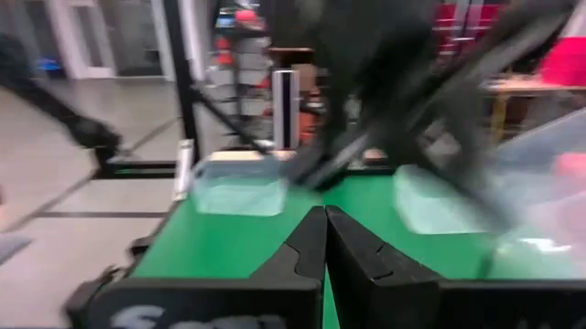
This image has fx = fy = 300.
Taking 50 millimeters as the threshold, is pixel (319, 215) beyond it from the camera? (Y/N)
Y

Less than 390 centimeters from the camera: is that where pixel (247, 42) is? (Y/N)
Y

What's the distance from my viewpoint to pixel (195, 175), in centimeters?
Around 60.5 centimeters

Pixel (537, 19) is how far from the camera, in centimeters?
Around 14.7 centimeters

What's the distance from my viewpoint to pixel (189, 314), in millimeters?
Around 36 millimeters

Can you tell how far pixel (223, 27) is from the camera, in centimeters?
Around 217.5 centimeters

